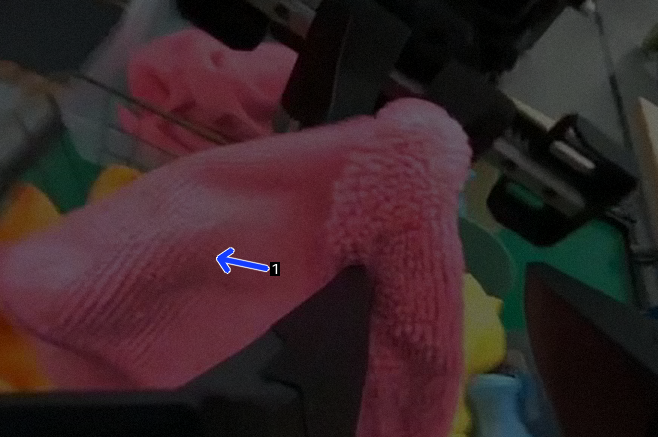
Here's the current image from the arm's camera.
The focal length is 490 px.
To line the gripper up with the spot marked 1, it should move 55mm left and 1mm up.
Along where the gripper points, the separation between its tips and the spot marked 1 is 15mm.
